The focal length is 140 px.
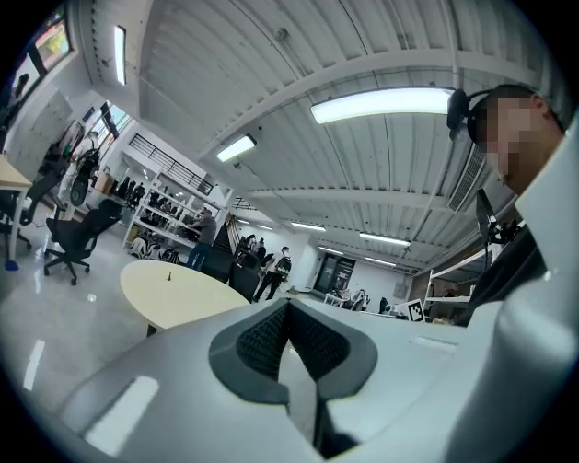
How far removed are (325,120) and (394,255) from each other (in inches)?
211.71

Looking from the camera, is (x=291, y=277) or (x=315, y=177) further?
(x=291, y=277)

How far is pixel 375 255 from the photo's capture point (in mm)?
4825

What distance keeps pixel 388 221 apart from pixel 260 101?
3.406 m

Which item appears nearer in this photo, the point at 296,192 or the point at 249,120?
the point at 249,120

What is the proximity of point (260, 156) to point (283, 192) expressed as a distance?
3.726ft

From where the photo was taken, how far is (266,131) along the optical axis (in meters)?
1.891

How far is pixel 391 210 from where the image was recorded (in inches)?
96.92

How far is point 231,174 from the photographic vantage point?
380.9 centimetres

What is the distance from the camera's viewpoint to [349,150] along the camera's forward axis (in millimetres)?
1693

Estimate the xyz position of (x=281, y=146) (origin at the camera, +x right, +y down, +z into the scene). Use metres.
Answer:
(-0.136, -1.437, 2.128)

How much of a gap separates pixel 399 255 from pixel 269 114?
572.1 centimetres

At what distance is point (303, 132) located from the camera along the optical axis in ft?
5.551

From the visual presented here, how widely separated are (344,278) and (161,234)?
6.010 m

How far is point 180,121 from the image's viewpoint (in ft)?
6.530

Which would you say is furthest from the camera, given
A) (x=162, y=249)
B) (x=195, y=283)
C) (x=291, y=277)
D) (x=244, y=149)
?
(x=291, y=277)

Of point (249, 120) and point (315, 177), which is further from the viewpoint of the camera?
point (315, 177)

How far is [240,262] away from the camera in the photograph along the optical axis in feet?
4.457

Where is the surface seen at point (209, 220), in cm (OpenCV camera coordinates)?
(-186.2, -25.5, 295.2)

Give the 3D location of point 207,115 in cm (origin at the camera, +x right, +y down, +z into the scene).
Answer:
(-142.2, -203.1, 177.1)

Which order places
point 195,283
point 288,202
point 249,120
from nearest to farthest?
point 195,283 < point 249,120 < point 288,202

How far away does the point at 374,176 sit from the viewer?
1.918 metres

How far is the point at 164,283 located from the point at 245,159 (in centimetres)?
293.6
